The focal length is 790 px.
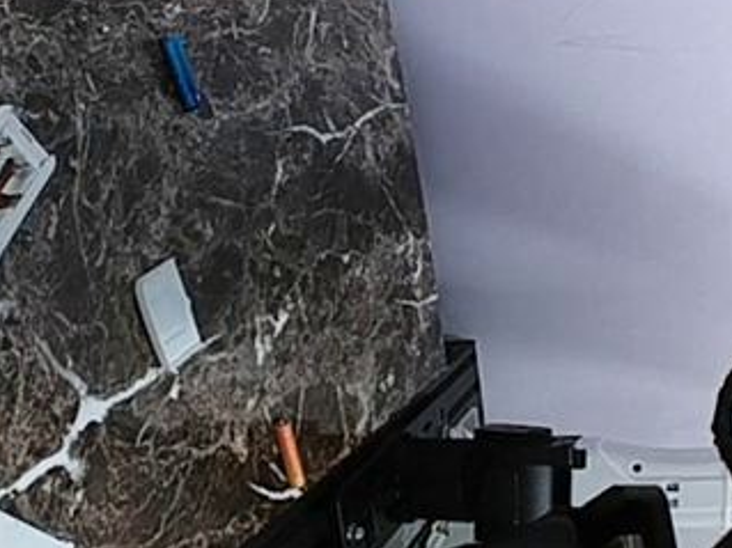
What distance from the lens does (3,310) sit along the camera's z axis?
0.288m

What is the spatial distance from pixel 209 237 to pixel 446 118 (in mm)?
386

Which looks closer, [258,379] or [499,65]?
[258,379]

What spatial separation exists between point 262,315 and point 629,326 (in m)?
0.408

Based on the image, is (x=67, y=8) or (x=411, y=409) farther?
(x=411, y=409)

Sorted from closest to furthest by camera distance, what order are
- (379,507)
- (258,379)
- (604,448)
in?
(258,379) < (604,448) < (379,507)

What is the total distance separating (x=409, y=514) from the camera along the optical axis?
1.823 feet

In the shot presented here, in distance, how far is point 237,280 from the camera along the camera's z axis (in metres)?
0.434

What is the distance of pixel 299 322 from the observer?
0.488m

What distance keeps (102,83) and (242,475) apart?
0.732 ft

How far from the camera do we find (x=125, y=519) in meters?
0.340

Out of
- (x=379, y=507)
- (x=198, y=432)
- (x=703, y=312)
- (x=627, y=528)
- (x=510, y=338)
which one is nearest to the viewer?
(x=627, y=528)

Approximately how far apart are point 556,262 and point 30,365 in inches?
21.20

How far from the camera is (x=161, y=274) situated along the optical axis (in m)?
0.372

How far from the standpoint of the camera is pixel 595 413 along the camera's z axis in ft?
2.460

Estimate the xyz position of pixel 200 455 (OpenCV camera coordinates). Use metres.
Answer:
(-0.084, 0.093, 0.392)

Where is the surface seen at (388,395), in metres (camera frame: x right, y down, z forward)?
(0.018, 0.092, 0.596)

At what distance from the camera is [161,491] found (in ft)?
1.191

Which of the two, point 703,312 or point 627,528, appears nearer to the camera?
point 627,528

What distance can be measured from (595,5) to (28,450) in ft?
1.953

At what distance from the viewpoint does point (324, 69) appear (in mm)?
542

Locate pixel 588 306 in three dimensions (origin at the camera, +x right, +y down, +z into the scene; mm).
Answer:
(211, 29, 728)

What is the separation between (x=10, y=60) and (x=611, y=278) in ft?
1.868
